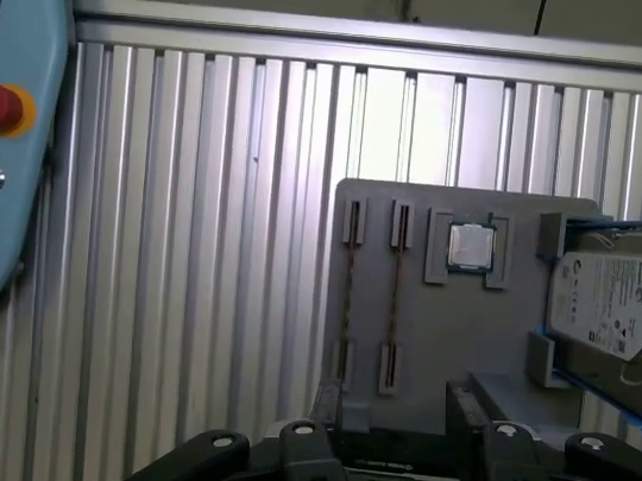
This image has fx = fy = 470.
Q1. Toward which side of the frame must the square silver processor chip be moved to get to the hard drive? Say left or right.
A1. Right.

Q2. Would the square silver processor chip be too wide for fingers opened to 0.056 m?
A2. No.

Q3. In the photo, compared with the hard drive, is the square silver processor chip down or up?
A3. Up.

